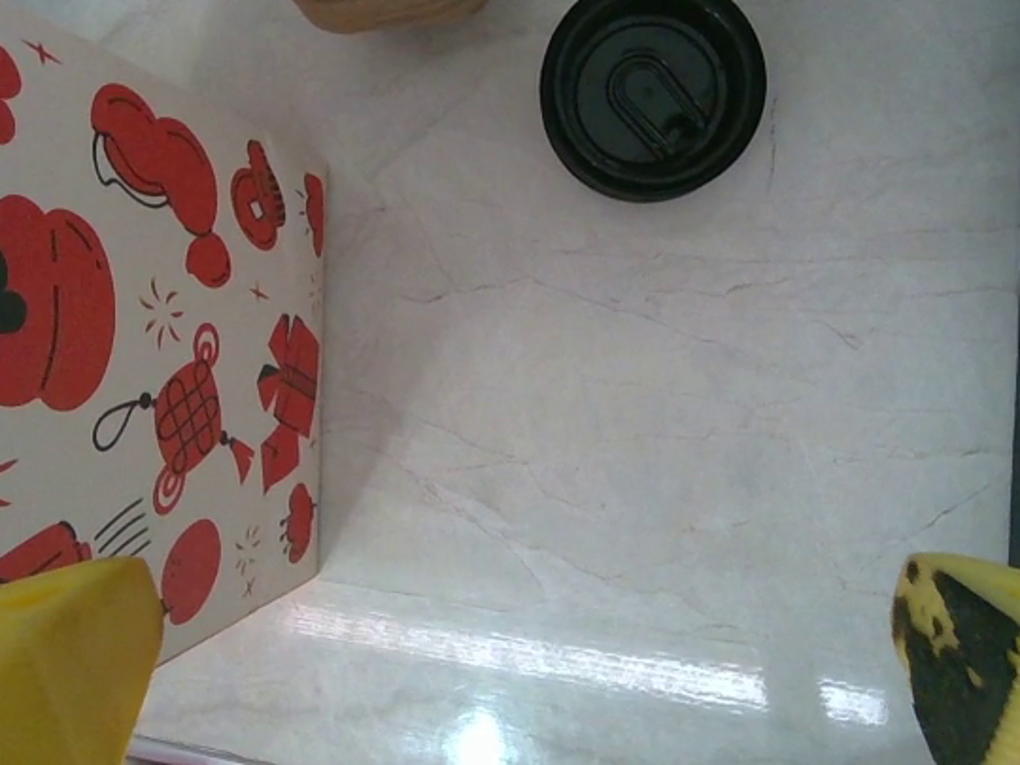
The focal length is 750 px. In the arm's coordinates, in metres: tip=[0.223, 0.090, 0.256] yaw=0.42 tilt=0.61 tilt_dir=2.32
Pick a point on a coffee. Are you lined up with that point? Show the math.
Coffee: at (656, 85)
Going straight down, the gripper lands at: (646, 454)
Offset right in the image ≈ 0.012 m
Offset up in the image ≈ 0.157 m
Image right, in the arm's axes = (cos(yaw), sin(yaw)) = (cos(0.42), sin(0.42)) = (0.913, 0.408)
Image up, in the arm's axes = (-sin(yaw), cos(yaw)) = (-0.408, 0.913)
Move = offset right × image right + offset up × image up = 0.012 × (0.913, 0.408) + 0.157 × (-0.408, 0.913) = (-0.053, 0.148) m
New position = tip + move = (0.223, 0.090) + (-0.053, 0.148) = (0.170, 0.238) m
Distance to move = √((-0.053)² + 0.148²) = 0.157 m
Lined up (within 0.02 m)? 0.157 ≥ 0.02, so no
